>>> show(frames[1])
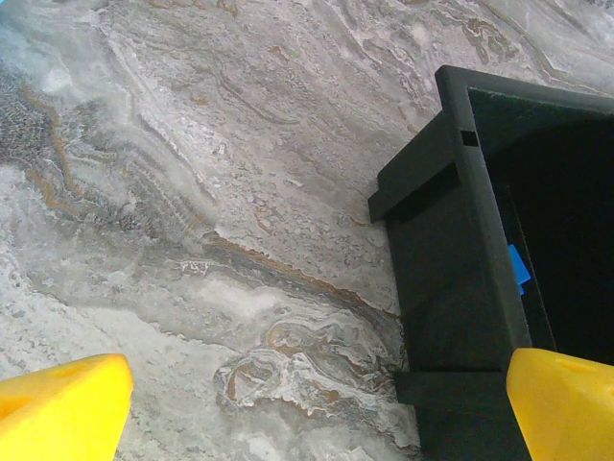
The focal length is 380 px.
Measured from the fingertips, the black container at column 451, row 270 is 8.6 centimetres away.
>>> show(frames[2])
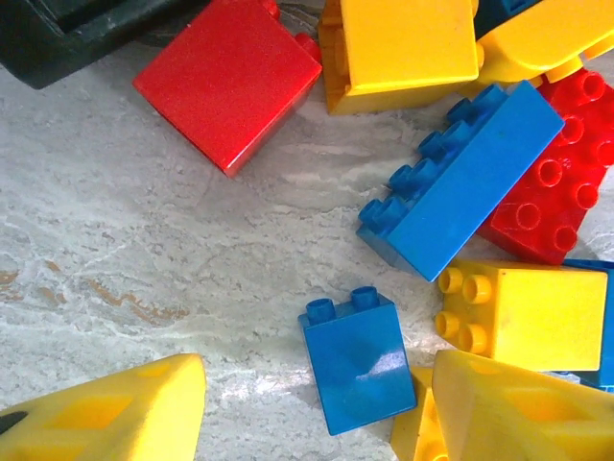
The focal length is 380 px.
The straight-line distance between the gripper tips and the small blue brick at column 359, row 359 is 3.5 centimetres.
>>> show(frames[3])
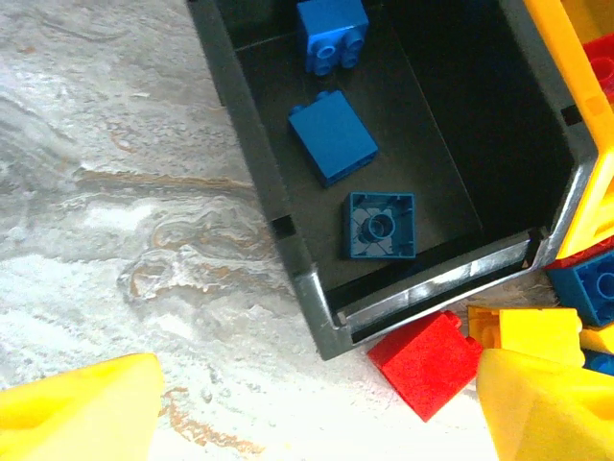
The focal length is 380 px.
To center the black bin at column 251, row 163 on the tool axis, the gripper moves 2.2 centimetres left and 3.8 centimetres up.
